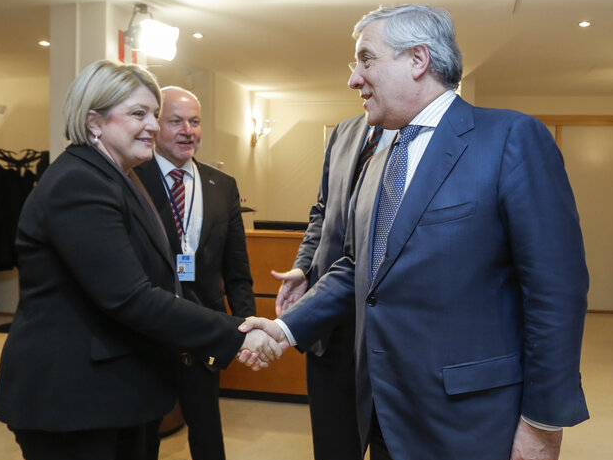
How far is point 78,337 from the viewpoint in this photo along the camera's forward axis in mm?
1402

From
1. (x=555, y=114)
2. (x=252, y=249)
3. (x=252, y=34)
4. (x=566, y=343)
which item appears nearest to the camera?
(x=566, y=343)

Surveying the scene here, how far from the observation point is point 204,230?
96.6 inches

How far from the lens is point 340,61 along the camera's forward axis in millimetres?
5938

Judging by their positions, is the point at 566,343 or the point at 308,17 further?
the point at 308,17

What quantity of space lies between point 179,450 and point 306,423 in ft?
2.67

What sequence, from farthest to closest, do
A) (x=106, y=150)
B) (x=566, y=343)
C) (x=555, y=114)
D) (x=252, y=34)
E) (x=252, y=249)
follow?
(x=555, y=114), (x=252, y=34), (x=252, y=249), (x=106, y=150), (x=566, y=343)

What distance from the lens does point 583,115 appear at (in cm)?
782

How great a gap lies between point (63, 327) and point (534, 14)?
12.7 ft

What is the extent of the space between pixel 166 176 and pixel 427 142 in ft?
4.36

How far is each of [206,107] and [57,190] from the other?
522 centimetres

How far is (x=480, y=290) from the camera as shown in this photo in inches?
50.4

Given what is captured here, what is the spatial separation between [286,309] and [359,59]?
0.84m

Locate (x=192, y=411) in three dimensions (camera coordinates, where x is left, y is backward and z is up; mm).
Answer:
(427, -2365, -680)

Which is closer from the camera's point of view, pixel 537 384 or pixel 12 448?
pixel 537 384

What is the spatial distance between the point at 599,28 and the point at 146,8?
3.16 meters

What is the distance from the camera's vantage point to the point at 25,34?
495 centimetres

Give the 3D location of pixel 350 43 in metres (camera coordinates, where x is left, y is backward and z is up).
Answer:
(-0.36, -5.16, 1.51)

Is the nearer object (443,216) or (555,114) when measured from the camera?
(443,216)

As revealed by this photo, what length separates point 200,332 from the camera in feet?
5.16

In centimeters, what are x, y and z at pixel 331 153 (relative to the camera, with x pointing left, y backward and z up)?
(-8, -213, 26)

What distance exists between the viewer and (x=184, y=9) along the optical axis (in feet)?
14.0

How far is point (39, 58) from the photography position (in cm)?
582
